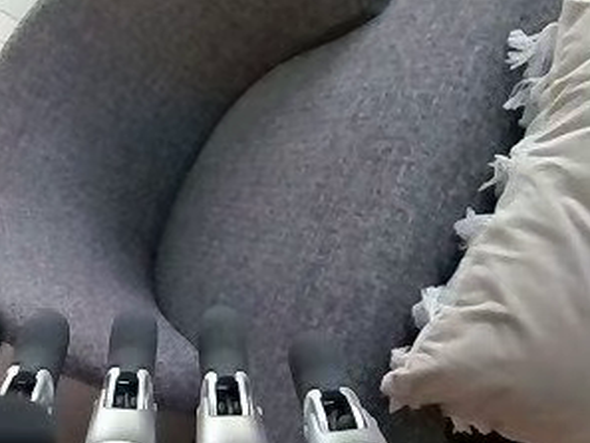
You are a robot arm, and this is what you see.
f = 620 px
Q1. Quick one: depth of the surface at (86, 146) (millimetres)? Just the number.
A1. 1059

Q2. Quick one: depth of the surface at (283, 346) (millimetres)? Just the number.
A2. 681

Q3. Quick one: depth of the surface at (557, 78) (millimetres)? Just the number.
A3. 651

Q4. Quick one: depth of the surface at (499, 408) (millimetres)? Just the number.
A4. 583

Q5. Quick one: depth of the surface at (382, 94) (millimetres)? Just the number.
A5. 752

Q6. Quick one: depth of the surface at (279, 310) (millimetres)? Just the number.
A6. 711

